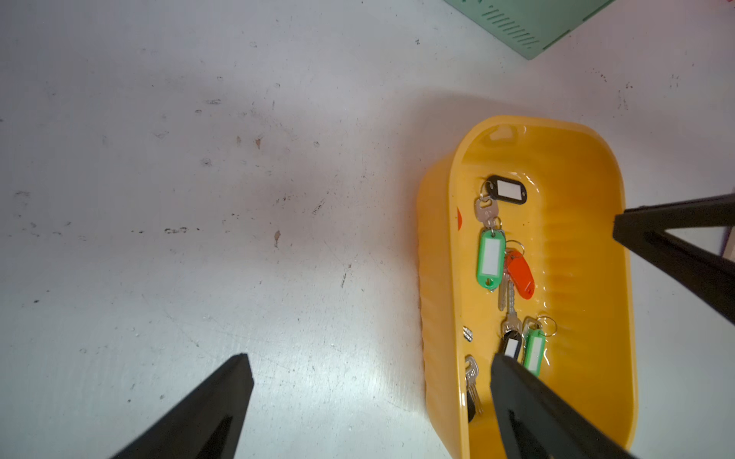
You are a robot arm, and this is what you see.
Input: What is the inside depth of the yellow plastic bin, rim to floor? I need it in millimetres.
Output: 61
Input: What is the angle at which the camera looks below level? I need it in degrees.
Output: 72
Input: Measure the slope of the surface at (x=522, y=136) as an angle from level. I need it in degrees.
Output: 83
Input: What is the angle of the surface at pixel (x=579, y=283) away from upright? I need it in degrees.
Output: 7
